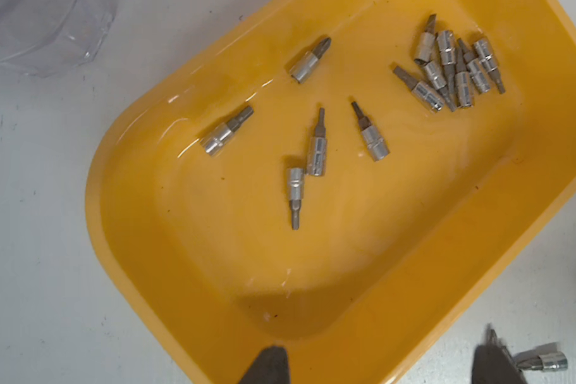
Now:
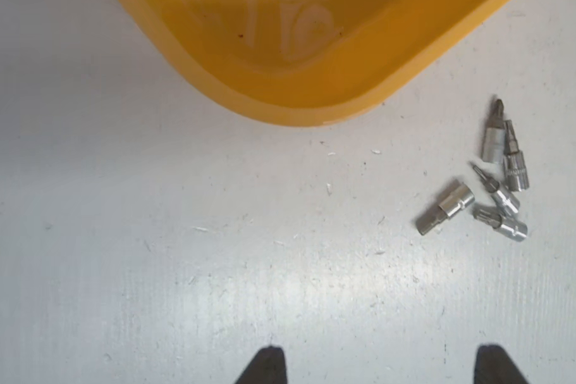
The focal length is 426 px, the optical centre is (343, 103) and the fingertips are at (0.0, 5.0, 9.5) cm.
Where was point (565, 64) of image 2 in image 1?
[554, 284]
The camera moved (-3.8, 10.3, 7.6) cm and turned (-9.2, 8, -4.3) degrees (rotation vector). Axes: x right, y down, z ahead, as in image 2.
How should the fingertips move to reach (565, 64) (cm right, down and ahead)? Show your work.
In image 1: (554, 284)
Lens distortion: small, but non-square pixels can throw off triangulation
Estimated depth ≈ 26.2 cm
Right of the camera = (x - centre x) · depth / focal length = (565 - 343) · 26.2 / 426 = 13.7 cm
Down from the camera = (y - centre y) · depth / focal length = (64 - 103) · 26.2 / 426 = -2.4 cm
From the fingertips = (right, down, depth) - fingertips = (13.7, -2.4, 26.2) - (0.0, 5.0, 9.5) = (13.7, -7.4, 16.7) cm
Between the fingers? no
